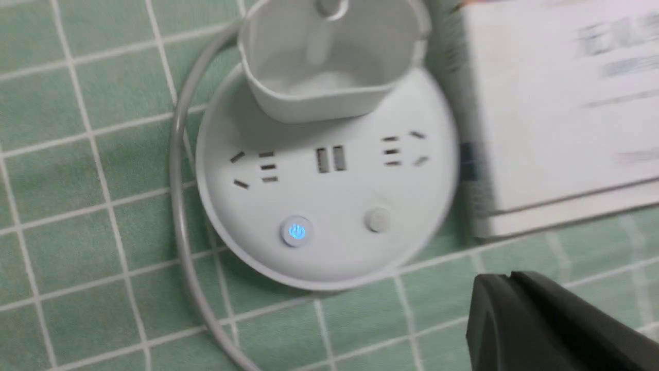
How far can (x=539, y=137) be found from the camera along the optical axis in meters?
0.254

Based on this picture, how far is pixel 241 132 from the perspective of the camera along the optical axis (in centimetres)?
24.0

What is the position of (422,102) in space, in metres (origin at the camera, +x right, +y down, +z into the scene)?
(0.050, -0.048, 0.253)

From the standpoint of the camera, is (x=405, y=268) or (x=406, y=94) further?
(x=405, y=268)

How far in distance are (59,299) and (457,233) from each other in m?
0.231

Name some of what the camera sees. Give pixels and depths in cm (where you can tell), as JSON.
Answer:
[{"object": "cup holder", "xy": [329, 67], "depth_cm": 24.7}, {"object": "gray cord", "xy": [178, 206]}]

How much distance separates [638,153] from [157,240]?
0.275m

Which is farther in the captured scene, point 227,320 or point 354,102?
point 227,320

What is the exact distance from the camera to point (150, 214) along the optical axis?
265 millimetres

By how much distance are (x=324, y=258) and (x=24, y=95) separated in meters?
0.188

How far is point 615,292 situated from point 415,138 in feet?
0.549

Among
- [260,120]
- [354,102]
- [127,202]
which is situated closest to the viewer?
[354,102]

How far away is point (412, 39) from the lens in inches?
8.12

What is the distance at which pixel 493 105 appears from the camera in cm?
25.1

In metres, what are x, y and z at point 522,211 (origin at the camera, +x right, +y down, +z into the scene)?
(0.106, 0.011, 0.260)

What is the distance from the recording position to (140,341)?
262 mm

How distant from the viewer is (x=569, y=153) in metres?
0.257

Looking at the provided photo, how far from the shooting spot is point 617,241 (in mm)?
294
